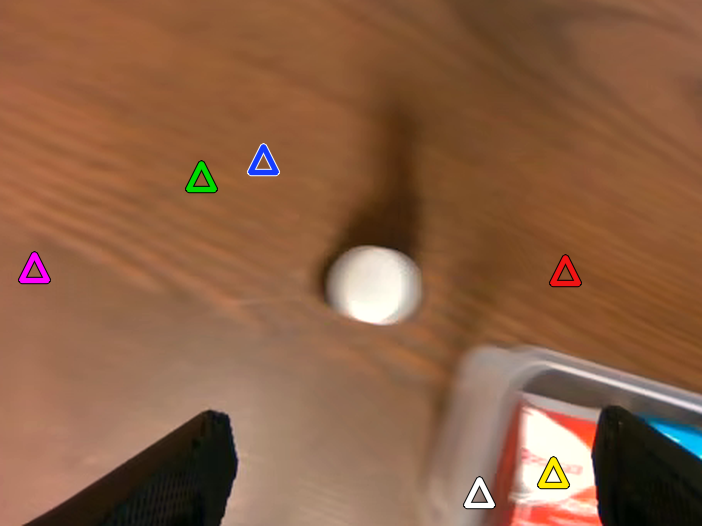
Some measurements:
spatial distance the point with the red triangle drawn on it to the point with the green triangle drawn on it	0.231 m
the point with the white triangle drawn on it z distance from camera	0.301 m
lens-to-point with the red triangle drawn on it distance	0.308 m
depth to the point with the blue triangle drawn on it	0.305 m
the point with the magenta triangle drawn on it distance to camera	0.300 m
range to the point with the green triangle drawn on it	0.304 m
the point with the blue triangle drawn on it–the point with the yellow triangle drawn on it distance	0.243 m
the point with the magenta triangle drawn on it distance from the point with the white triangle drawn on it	0.291 m
